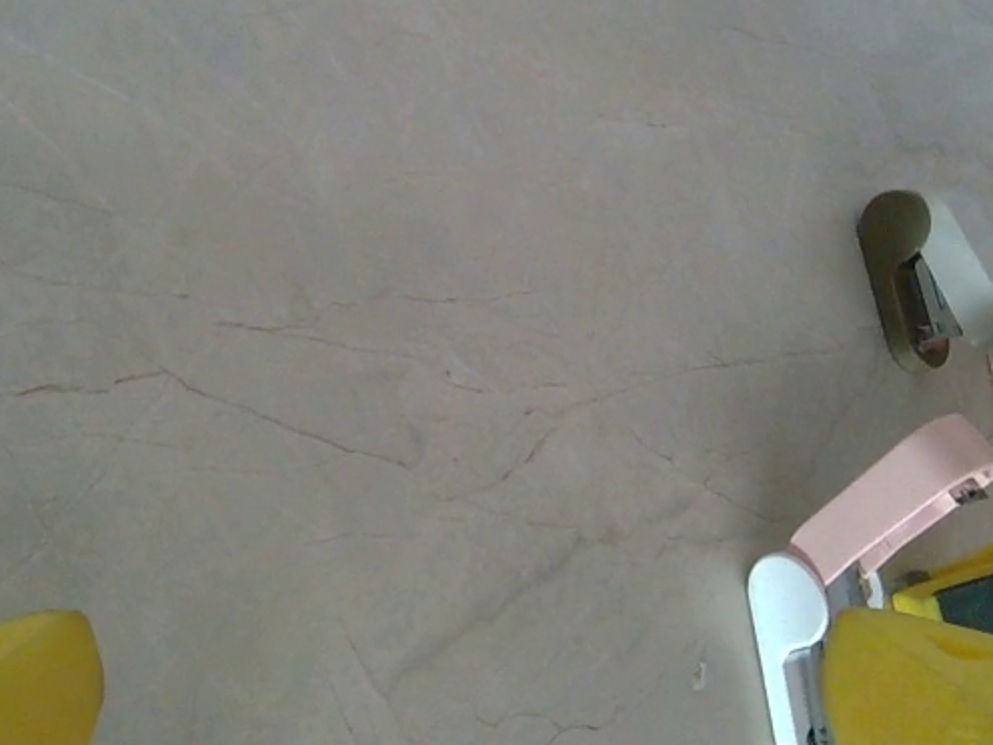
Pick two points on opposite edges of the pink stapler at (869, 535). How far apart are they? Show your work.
Physical size: about 9.6 cm
Opposite edges: (771, 722), (929, 423)
Size in pixels = sqrt((929 - 771)^2 + (722 - 423)^2) = 338 px
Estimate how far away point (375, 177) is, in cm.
20.2
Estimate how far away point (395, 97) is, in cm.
21.0
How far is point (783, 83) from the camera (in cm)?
29.3
